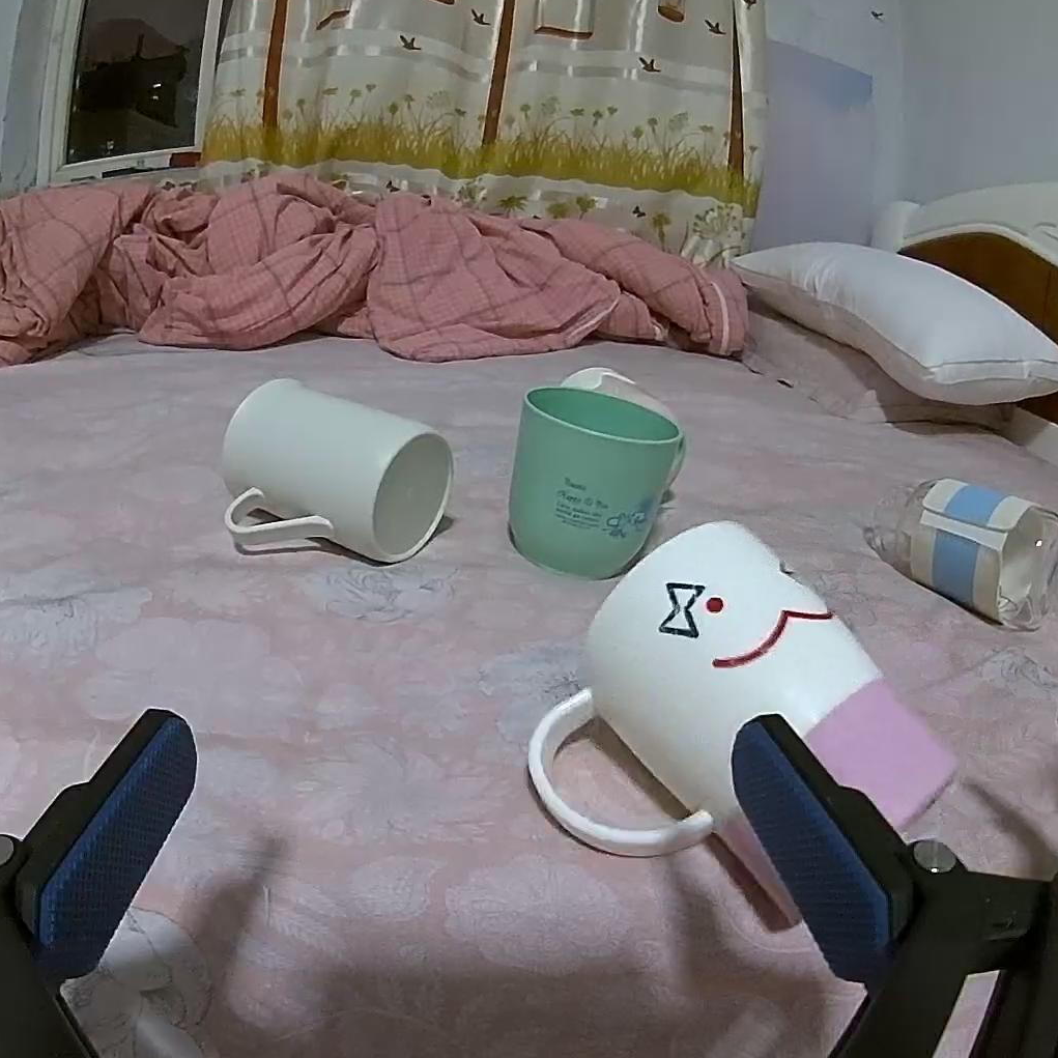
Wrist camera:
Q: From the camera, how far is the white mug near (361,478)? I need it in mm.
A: 304
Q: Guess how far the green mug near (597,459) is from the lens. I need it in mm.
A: 310
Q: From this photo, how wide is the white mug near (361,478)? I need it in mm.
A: 74
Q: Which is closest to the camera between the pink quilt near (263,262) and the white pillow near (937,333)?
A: white pillow
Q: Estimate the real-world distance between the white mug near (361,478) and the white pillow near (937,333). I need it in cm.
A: 83.0
